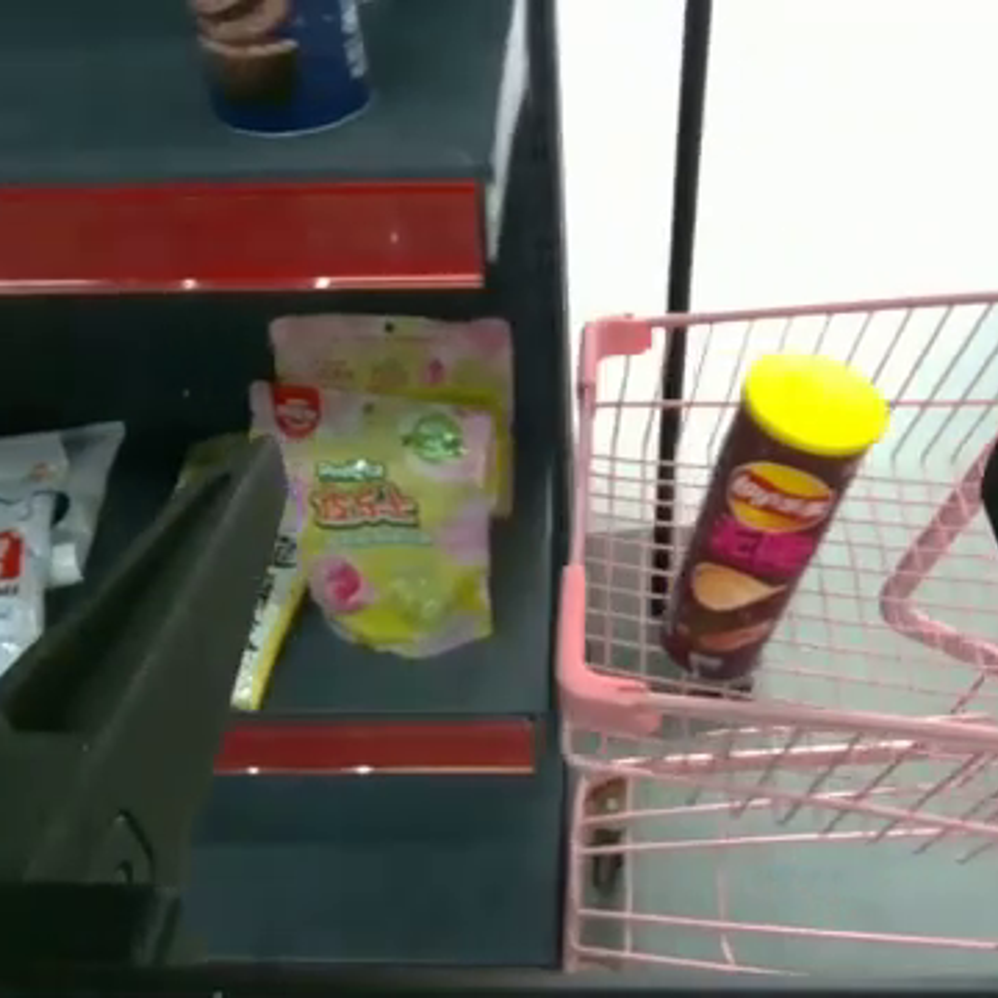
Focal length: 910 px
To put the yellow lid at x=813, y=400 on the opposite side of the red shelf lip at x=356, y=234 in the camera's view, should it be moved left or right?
left
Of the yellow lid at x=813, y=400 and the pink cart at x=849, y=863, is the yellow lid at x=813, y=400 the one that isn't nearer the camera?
no
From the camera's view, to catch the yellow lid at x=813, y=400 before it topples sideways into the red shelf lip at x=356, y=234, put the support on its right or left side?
left
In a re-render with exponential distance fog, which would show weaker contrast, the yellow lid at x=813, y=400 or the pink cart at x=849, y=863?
the pink cart
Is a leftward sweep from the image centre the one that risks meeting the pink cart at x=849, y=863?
no
